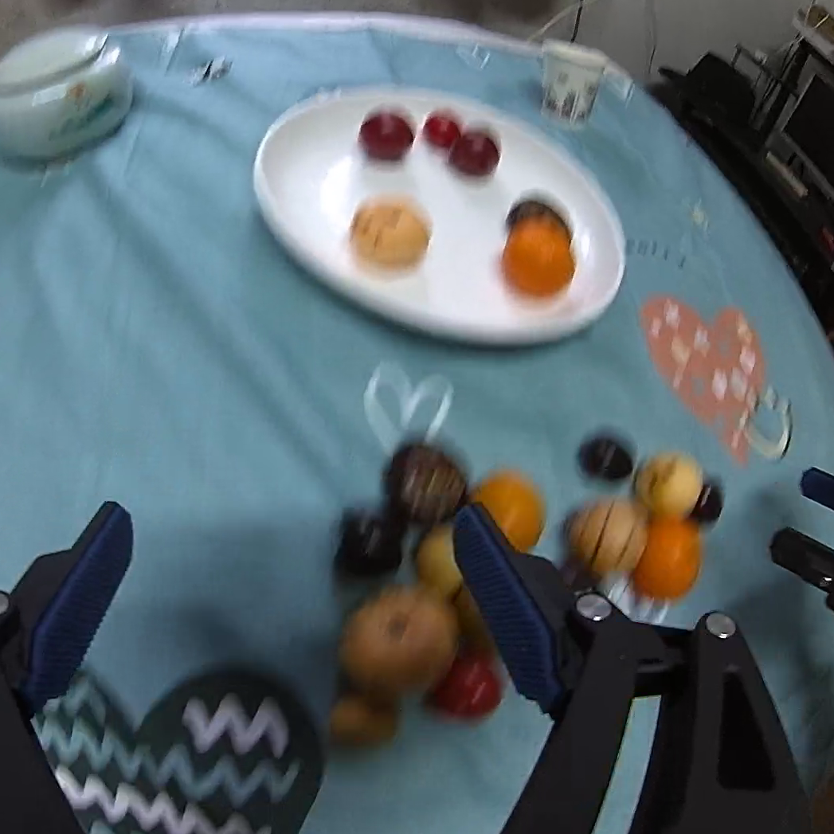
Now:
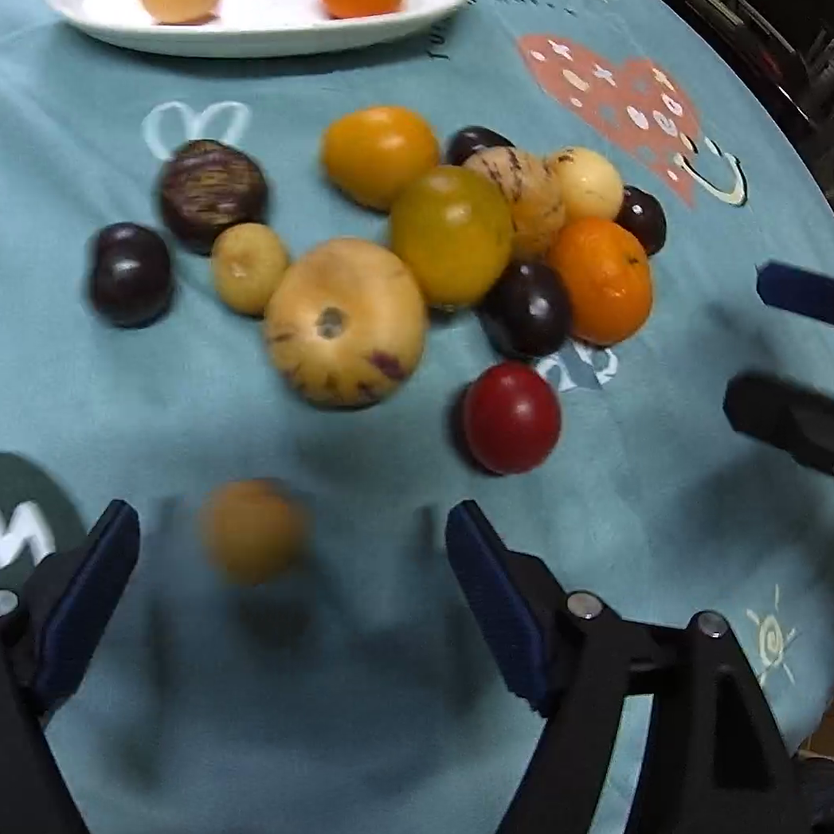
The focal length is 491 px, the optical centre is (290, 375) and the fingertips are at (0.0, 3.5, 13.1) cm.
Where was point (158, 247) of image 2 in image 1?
[396, 539]
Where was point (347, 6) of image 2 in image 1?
[526, 289]
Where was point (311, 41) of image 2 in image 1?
[500, 335]
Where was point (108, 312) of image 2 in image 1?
[349, 575]
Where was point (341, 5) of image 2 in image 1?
[521, 286]
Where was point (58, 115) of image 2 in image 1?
[277, 351]
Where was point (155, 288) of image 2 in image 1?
[390, 568]
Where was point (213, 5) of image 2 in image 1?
[418, 262]
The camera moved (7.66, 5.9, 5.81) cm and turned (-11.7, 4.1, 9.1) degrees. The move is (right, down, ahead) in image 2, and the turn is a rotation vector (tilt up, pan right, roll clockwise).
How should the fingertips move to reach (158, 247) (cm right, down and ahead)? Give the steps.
In image 1: (396, 539)
Lens distortion: small
With the camera's turn undone = (396, 539) rotated by (11.7, -4.1, -9.1) degrees = (372, 417)
Disparity in x = 372 - 158 = 214 px
Pixels from centre = 372 - 290 = 82 px
Depth = (focal length · move right - pixels from centre · move ahead) / disparity = (491 · 7.66 - 82 · 5.81) / 214 = (3761.06 - 476.42) / 214 = 3284.64 / 214 = 15.3 cm
Right of the camera ≈ -4.3 cm
Down from the camera ≈ -4.2 cm
Offset = (right, down, depth) - fingertips = (-4.3, -4.2, 15.3) - (0.0, 3.5, 13.1) = (-4.3, -7.7, 2.2) cm
Between the fingers? no
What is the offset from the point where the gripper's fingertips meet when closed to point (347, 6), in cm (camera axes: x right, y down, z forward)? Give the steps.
In image 1: (526, 289)
Lens distortion: too large to triangulate
Depth ≈ 19.1 cm
Right of the camera ≈ 2.8 cm
Down from the camera ≈ -18.2 cm
Offset = (right, down, depth) - fingertips = (2.8, -18.2, 19.1) - (0.0, 3.5, 13.1) = (2.8, -21.7, 6.0) cm
Between the fingers? no
